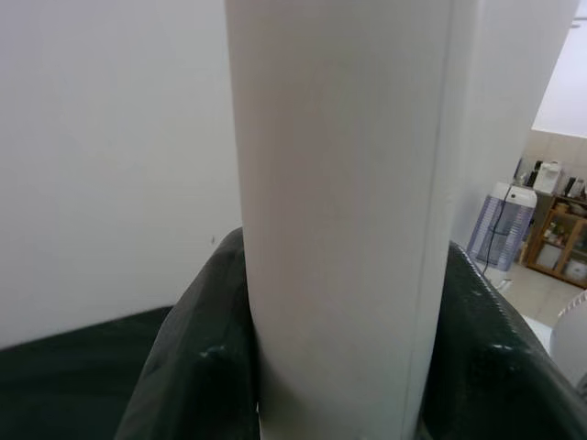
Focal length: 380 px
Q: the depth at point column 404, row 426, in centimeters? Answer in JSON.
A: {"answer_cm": 6.4}
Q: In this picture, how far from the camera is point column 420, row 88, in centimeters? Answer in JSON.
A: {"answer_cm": 5.7}
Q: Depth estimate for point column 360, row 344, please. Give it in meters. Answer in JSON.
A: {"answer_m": 0.057}
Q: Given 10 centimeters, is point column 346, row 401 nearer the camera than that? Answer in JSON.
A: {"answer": true}
